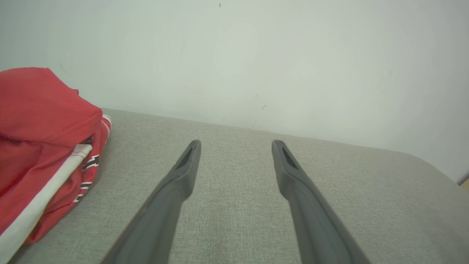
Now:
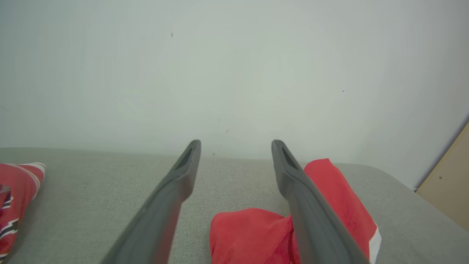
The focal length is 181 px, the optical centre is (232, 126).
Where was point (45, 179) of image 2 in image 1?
[112, 130]
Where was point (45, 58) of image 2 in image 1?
[104, 27]
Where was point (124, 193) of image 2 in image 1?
[179, 147]
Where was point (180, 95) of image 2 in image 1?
[222, 66]
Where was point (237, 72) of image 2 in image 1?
[280, 44]
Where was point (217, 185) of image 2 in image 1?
[260, 150]
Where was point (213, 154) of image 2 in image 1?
[248, 127]
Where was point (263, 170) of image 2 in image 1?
[303, 142]
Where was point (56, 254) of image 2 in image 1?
[129, 188]
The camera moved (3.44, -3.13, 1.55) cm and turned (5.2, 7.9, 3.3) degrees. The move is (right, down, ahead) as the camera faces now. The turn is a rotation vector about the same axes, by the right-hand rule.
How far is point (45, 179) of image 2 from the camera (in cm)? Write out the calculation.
Match in image 1: (112, 130)
Lens distortion: too large to triangulate
Depth: about 25.8 cm
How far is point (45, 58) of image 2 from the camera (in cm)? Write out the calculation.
Match in image 1: (104, 27)
Lens distortion: too large to triangulate
Depth: about 37.8 cm
